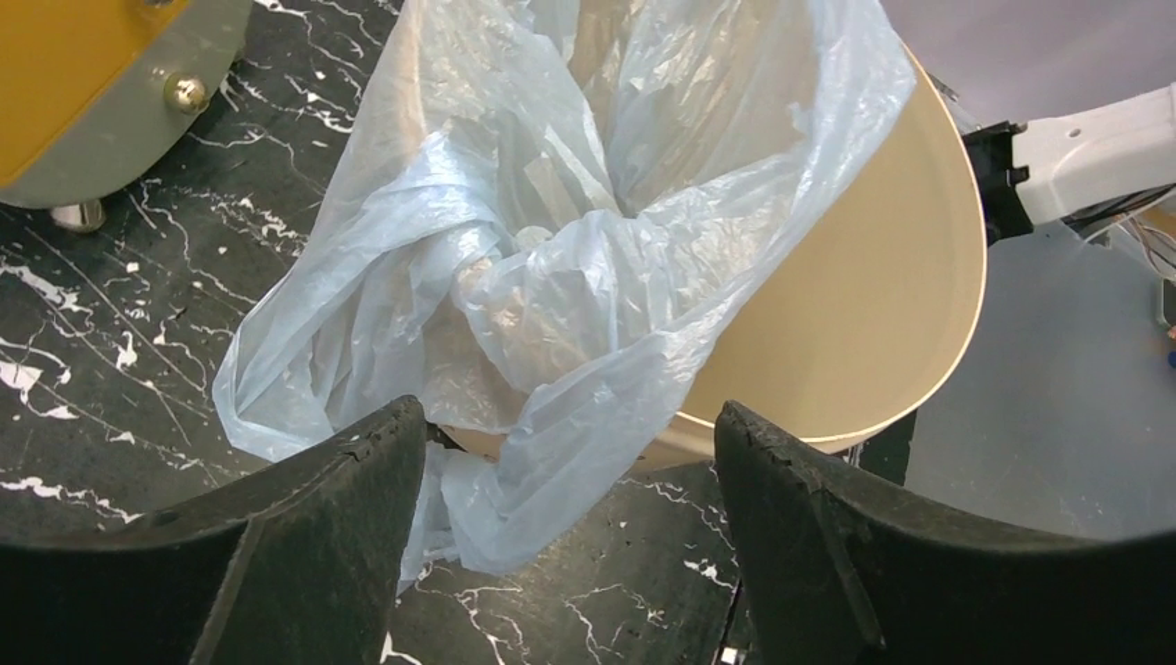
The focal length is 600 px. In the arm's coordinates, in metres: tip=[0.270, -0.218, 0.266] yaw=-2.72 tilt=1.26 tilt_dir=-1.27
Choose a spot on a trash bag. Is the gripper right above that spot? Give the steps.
Trash bag: at (610, 146)
Going straight down, the gripper lands at: (563, 412)
Offset right in the image ≈ 0.023 m
Offset up in the image ≈ 0.100 m
Image right, in the arm's axes = (cos(yaw), sin(yaw)) = (cos(-2.72), sin(-2.72)) = (-0.912, -0.409)
Image up, in the arm's axes = (-sin(yaw), cos(yaw)) = (0.409, -0.912)
Move = offset right × image right + offset up × image up = 0.023 × (-0.912, -0.409) + 0.100 × (0.409, -0.912) = (0.020, -0.101) m
New position = tip + move = (0.270, -0.218) + (0.020, -0.101) = (0.290, -0.319) m
Length of the move = √(0.020² + (-0.101)²) = 0.103 m
Lined up (within 0.02 m)? 0.103 ≥ 0.02, so no
